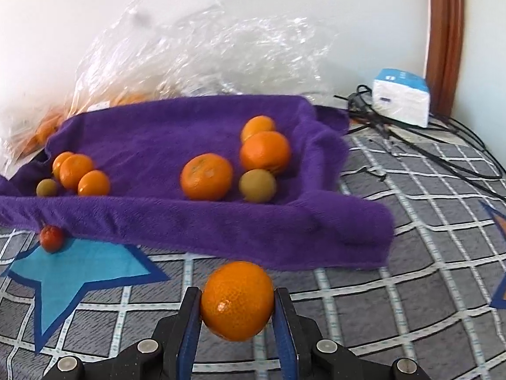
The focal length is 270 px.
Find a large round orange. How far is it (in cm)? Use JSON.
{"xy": [237, 293], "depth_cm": 10.3}
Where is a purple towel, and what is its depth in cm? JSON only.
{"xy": [143, 145], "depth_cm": 29.8}
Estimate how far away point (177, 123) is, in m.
0.322
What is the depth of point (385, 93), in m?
0.307
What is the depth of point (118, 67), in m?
0.362
